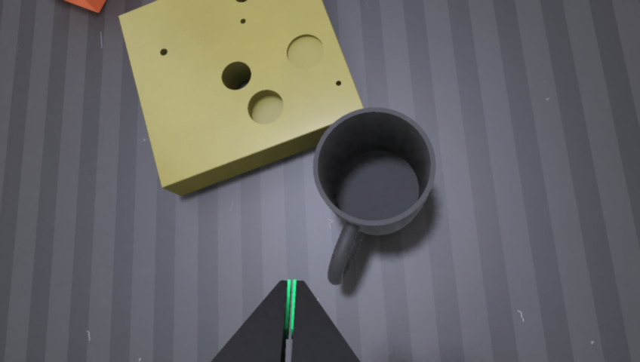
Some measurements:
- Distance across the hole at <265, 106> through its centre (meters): 0.028
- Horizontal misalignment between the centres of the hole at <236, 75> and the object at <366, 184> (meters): 0.138
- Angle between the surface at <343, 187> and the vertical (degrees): 90
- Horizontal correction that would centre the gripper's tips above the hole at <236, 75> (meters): 0.183
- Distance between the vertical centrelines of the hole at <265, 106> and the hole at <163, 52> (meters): 0.101
